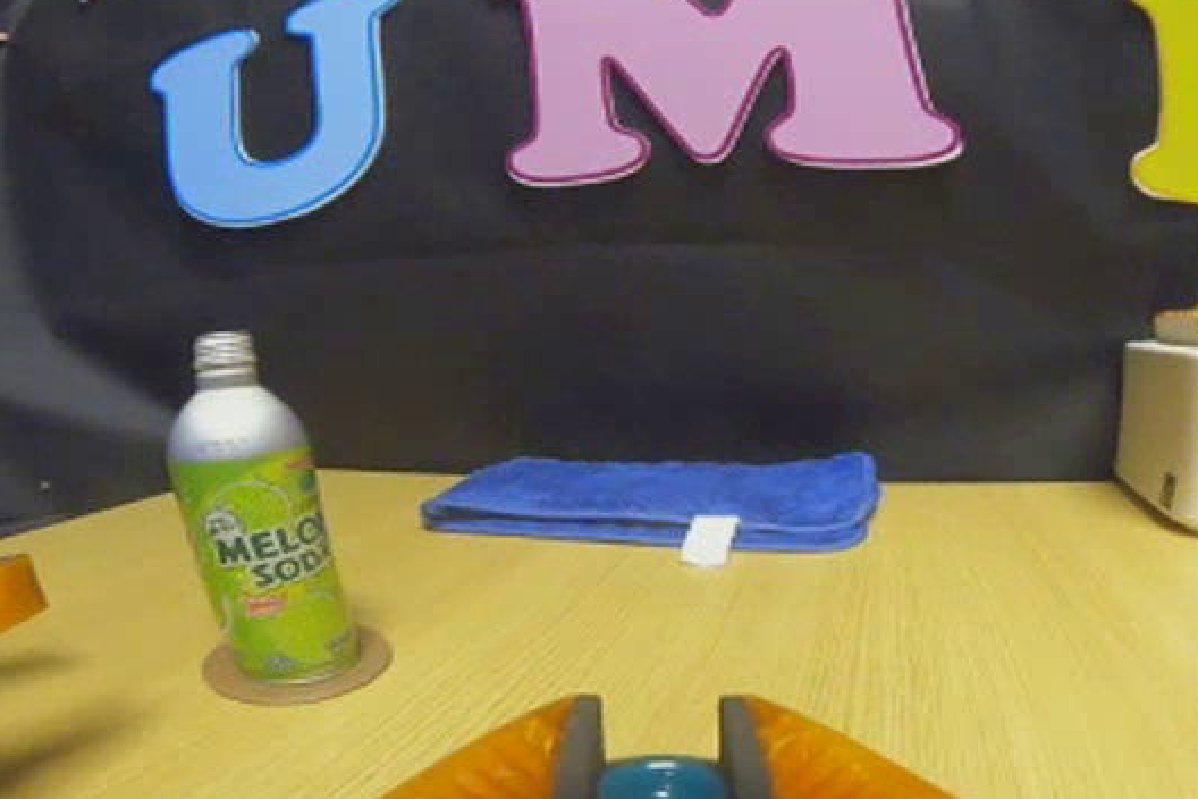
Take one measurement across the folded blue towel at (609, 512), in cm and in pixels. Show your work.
True size ≈ 35.3 cm
Edges: (420, 516), (876, 507)
Size in pixels = √((876 - 420)² + (516 - 507)²) = 456 px
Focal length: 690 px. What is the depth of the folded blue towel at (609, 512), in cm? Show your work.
Distance = focal length · true size / size in pixels = 690 · 35.3 / 456 = 53.4 cm
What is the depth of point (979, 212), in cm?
47.0
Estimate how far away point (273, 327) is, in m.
0.623
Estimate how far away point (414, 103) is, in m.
0.492
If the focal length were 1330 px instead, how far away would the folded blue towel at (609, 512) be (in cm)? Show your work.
Distance = focal length · true size / size in pixels = 1330 · 35.3 / 456 = 103.0 cm
